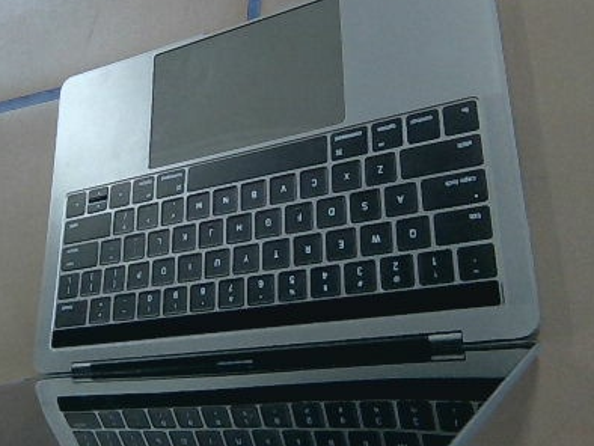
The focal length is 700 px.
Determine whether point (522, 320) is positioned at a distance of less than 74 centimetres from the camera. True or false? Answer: true
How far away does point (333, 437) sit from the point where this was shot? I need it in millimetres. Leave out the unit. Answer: 180
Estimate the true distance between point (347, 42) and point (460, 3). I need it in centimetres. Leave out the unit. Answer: 6.4
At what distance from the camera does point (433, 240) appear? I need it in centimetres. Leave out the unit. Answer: 34.2
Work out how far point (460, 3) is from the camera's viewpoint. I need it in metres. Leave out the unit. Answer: 0.372
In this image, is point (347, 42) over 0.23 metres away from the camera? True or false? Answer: true
